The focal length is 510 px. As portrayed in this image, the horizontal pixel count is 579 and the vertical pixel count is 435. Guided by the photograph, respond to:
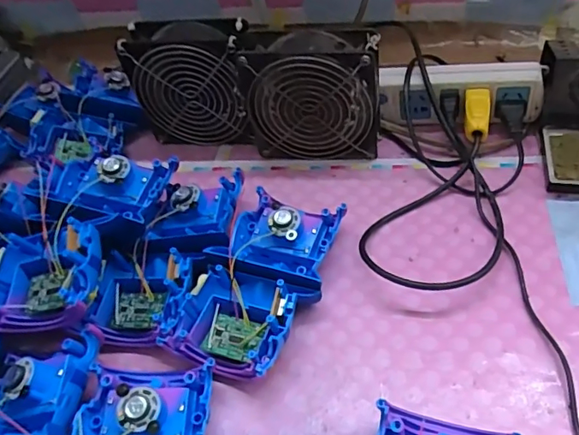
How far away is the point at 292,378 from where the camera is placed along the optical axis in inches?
14.27

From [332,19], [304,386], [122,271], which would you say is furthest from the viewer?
[332,19]

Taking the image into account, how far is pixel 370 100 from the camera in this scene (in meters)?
0.45

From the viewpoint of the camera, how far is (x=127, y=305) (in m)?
0.41

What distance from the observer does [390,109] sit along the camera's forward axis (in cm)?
51.1

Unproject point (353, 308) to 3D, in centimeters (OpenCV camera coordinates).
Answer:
(4.9, 7.0, 39.2)

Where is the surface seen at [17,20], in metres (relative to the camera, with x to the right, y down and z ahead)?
(-0.367, -0.267, 0.727)

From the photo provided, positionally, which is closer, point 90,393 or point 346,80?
point 90,393

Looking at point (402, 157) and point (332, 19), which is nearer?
point (402, 157)

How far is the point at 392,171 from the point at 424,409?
0.23m

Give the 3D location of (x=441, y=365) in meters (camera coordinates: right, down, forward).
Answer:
(0.106, 0.103, 0.351)

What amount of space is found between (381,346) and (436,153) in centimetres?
21.0

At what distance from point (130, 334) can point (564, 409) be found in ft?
1.00

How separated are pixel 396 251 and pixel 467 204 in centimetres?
8.0

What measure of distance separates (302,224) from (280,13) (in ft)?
1.12

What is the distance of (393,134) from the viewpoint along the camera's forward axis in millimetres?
515

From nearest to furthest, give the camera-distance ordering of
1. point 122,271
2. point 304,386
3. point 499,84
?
point 304,386
point 122,271
point 499,84

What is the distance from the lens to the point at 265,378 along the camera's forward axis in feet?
1.20

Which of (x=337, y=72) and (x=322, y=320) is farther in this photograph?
(x=337, y=72)

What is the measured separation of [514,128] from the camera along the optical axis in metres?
0.47

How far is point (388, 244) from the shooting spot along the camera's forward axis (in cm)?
42.7

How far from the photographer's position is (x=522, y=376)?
0.34 meters

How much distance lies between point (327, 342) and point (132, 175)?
21.5cm
